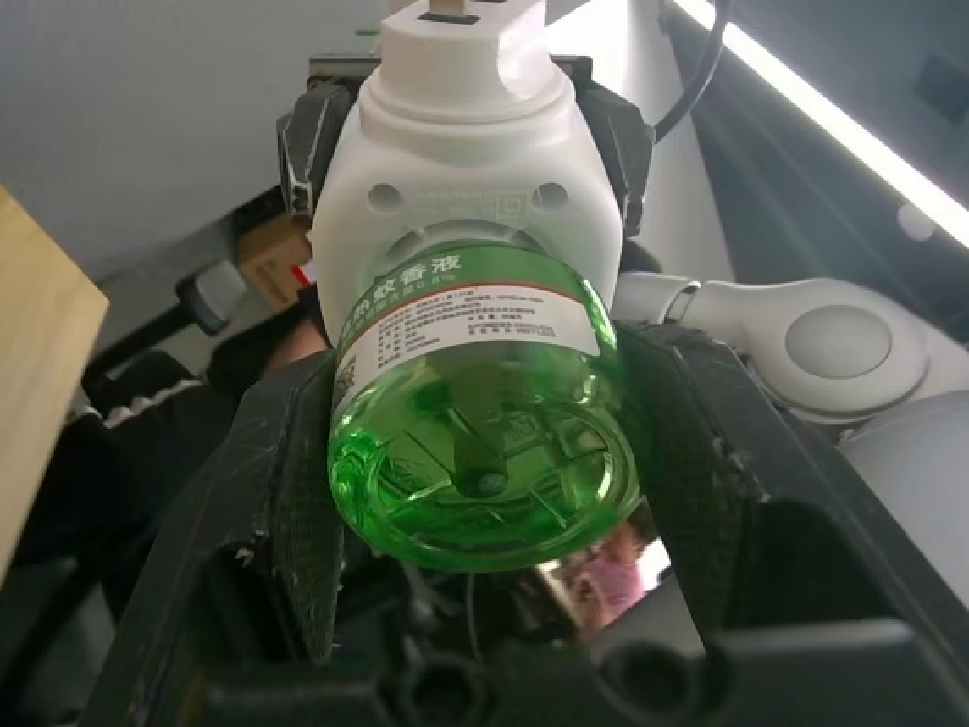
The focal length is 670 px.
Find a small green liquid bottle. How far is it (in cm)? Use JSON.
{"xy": [481, 456], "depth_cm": 8.7}
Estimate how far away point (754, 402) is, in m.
0.07
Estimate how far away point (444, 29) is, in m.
0.10
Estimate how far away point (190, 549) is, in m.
0.06
